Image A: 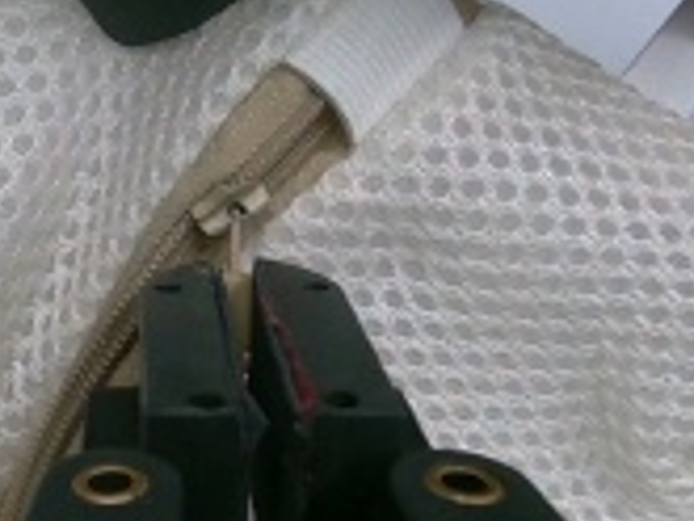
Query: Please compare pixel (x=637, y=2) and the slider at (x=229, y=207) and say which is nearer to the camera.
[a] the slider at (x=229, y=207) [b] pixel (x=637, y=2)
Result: a
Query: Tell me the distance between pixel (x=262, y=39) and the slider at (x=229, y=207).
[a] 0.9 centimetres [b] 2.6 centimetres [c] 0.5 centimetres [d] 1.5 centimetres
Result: b
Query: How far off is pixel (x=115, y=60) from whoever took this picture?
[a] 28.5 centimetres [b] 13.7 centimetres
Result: b
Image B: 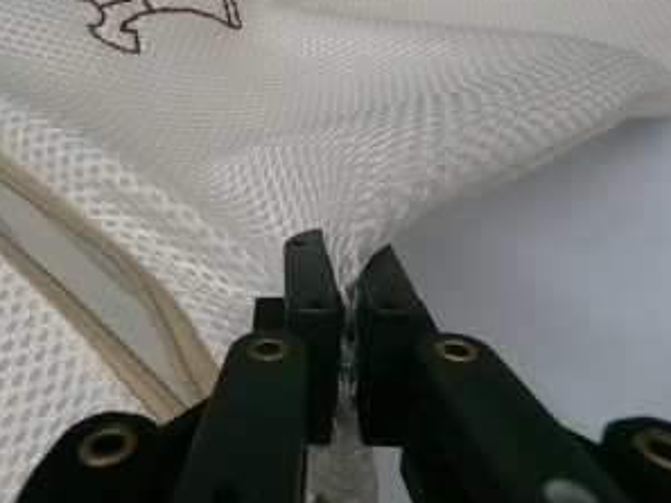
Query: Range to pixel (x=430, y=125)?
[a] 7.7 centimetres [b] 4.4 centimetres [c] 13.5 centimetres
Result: c
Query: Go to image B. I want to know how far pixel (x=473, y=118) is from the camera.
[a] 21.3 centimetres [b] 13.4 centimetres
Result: b
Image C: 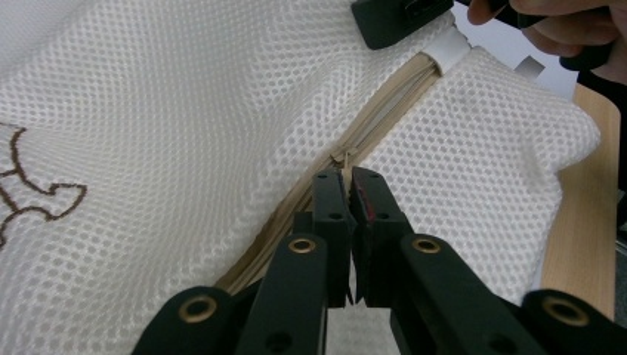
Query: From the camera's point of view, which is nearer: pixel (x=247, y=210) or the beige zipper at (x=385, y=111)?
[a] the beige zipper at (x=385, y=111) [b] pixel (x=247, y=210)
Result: b
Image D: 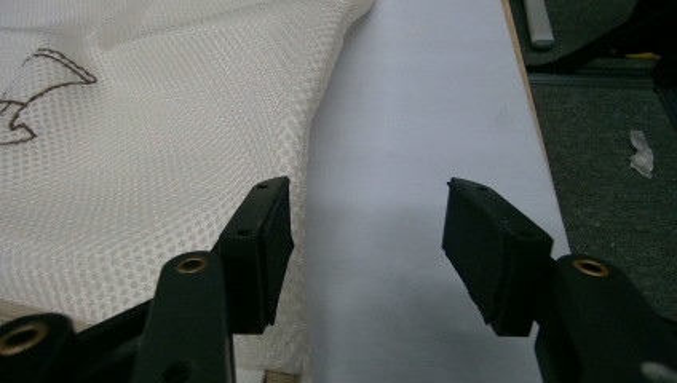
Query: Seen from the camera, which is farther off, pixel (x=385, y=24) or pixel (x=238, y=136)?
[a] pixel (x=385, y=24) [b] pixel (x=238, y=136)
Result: a
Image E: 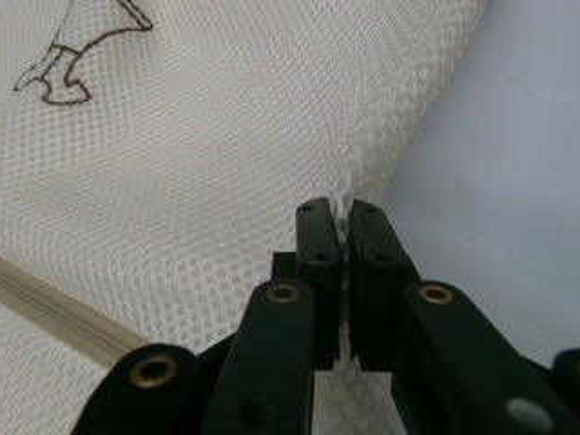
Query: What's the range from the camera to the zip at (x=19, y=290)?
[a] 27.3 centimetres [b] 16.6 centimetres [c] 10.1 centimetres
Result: b
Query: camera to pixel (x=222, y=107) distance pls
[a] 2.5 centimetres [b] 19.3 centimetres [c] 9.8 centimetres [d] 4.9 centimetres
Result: b
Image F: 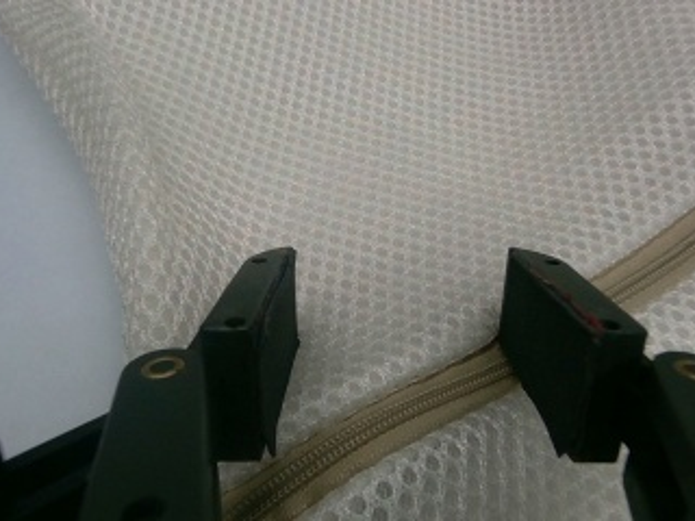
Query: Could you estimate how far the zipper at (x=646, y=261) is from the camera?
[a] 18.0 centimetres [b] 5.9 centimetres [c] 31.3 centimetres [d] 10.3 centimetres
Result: d
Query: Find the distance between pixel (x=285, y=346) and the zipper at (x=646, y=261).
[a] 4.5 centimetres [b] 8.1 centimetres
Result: b
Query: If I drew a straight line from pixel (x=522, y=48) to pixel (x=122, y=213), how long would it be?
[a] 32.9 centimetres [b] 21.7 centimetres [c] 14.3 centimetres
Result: c
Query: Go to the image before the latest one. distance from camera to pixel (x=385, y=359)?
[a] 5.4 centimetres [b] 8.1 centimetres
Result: b
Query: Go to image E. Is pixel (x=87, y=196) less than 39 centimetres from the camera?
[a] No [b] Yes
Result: b
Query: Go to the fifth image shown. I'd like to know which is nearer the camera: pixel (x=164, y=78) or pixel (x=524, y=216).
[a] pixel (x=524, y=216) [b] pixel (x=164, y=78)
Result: a
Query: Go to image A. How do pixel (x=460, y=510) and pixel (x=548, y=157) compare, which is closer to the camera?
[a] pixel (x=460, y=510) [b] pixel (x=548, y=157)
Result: a
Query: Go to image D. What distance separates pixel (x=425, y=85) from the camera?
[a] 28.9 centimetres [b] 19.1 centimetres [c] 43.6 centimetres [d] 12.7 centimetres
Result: b
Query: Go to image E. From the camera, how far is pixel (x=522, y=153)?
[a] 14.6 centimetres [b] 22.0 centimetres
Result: a
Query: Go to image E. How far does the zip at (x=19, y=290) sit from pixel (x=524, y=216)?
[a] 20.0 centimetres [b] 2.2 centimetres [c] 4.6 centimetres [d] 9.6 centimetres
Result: a
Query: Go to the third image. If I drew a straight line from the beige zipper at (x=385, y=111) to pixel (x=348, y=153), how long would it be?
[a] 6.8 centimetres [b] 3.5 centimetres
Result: b
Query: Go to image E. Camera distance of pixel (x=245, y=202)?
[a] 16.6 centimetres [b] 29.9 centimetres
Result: a
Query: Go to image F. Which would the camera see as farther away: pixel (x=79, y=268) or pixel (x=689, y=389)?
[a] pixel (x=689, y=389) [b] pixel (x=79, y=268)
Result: b
